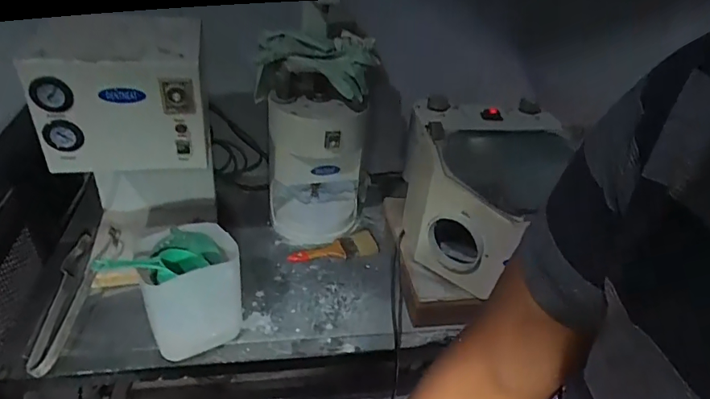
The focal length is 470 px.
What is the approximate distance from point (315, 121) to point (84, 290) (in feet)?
1.690

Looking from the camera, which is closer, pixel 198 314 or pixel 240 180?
pixel 198 314

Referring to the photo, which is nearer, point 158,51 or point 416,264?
point 158,51

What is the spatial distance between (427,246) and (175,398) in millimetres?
807

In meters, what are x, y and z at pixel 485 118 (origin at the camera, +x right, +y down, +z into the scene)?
(0.234, -0.145, 0.842)

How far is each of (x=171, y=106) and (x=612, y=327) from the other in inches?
25.88

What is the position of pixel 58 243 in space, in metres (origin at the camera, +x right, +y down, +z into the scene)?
(-0.598, 0.088, 0.949)

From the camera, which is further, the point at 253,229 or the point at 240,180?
the point at 240,180

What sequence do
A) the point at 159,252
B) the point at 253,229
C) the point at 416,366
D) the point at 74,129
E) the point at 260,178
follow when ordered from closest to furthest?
the point at 74,129, the point at 159,252, the point at 416,366, the point at 253,229, the point at 260,178

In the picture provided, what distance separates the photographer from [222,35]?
0.991m

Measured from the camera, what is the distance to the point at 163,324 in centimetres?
75.1

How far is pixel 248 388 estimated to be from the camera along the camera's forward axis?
1.271 m

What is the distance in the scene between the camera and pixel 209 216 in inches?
40.98

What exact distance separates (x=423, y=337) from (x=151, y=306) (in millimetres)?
468

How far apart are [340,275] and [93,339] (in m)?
0.453

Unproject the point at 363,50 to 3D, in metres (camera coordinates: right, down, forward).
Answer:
(0.017, -0.295, 0.928)

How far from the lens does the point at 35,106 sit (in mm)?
667

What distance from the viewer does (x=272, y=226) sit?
107.6 cm

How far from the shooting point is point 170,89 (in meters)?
0.693

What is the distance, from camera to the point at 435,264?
2.912ft

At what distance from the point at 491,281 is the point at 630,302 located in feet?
1.966

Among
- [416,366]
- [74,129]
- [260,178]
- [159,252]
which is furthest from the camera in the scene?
[260,178]

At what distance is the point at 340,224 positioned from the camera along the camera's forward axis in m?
1.059
